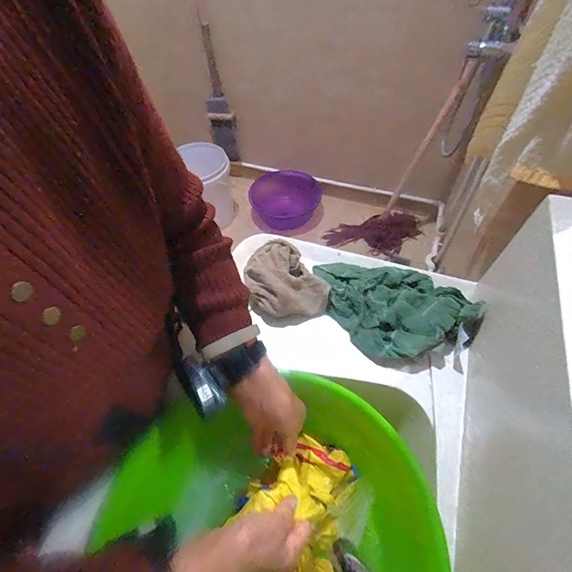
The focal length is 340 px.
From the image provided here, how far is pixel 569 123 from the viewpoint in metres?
0.441

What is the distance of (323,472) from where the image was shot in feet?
1.557

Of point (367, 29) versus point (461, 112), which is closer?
point (461, 112)

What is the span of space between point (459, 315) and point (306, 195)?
4.944 feet

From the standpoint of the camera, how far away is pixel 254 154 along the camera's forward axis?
6.965 ft

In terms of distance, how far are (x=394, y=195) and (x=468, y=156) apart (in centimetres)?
57.3

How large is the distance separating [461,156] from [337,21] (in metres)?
0.816

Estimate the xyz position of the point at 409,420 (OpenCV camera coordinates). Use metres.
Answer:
(0.170, 0.186, 0.467)

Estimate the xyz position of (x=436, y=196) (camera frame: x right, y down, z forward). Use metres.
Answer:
(0.677, -0.400, 1.521)

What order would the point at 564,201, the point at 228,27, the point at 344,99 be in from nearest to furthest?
the point at 564,201 → the point at 228,27 → the point at 344,99

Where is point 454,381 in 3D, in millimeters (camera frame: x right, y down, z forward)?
(228, 129, 459)

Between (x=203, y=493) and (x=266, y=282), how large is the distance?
0.310 m

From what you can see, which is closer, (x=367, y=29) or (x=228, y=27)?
(x=367, y=29)

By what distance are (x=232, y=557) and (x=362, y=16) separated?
5.805 ft

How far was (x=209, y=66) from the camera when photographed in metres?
1.572

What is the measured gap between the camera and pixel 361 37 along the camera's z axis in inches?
56.39

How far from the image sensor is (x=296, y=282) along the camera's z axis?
52.7 centimetres

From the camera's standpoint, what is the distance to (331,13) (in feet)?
4.806

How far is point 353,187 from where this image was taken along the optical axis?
6.255 ft

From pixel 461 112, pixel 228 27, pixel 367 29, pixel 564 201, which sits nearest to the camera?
pixel 564 201

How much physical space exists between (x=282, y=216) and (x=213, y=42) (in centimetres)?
86.4

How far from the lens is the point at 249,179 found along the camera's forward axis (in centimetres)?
201.7

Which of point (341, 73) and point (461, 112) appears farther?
point (341, 73)
